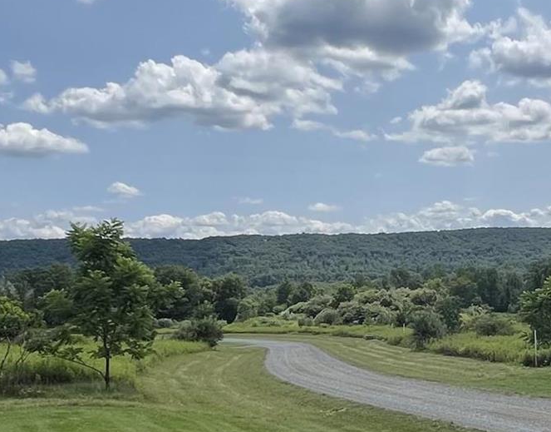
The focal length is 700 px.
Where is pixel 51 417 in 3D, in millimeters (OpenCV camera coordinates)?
(-5154, 4639, 16364)

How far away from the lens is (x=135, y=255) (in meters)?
25.0

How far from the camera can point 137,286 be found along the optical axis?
23444 millimetres

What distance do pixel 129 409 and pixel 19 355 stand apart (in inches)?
293

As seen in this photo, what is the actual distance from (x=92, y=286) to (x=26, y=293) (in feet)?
125

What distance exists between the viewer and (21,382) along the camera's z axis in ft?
74.7

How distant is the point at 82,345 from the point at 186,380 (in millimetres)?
5475

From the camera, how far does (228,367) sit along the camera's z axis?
3577 cm

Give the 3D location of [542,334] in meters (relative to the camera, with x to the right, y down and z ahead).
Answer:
(12.72, 5.62, 32.51)

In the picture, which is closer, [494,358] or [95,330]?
[95,330]

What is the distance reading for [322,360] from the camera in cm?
3726

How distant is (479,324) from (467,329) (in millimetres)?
1440

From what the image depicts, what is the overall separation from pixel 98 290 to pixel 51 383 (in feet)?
11.7

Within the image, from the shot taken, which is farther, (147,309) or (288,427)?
(147,309)

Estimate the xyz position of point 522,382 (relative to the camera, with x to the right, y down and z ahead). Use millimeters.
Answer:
(8347, 5621, 23034)

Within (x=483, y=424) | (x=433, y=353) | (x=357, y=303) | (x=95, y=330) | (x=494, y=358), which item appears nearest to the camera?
(x=483, y=424)

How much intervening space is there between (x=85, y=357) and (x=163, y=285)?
207 inches

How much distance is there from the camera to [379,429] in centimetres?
1645

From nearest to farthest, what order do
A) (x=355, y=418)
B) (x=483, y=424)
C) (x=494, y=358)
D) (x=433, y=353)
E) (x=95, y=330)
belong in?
(x=483, y=424)
(x=355, y=418)
(x=95, y=330)
(x=494, y=358)
(x=433, y=353)

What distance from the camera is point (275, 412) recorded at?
795 inches

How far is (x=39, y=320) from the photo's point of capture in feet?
81.8

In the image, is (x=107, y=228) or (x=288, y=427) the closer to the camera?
(x=288, y=427)

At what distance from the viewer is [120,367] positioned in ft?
91.1
